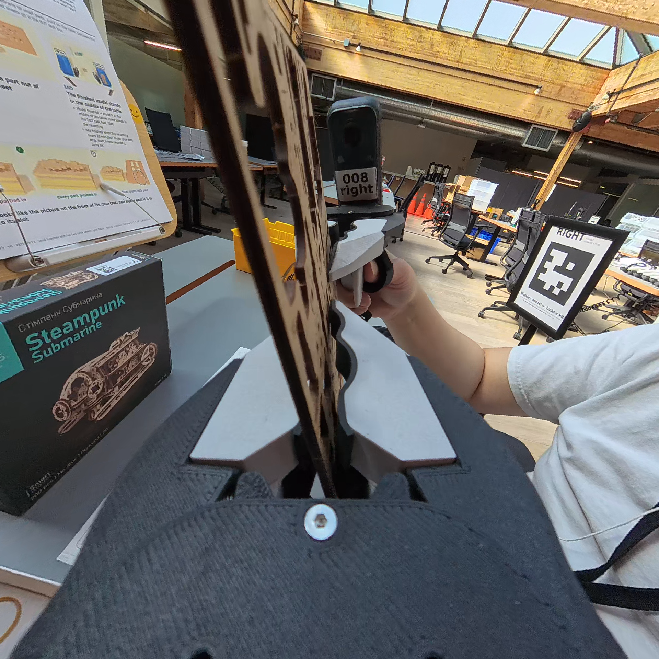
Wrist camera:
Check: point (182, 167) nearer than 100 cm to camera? No.
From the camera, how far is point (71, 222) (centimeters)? 34.6 cm.
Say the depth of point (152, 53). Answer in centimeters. 452.7 cm.
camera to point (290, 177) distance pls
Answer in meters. 0.068 m.
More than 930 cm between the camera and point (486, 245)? No.
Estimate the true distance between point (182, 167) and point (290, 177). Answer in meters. 3.012 m.
